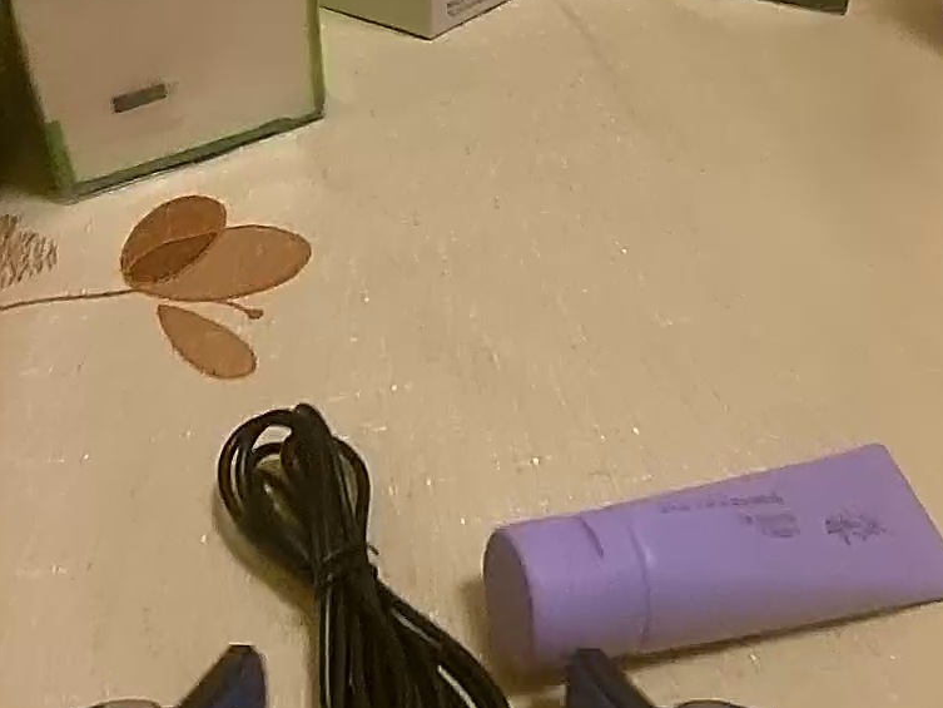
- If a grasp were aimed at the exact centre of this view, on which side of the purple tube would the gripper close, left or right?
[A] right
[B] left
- [B]
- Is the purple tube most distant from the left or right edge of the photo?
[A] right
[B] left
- [B]
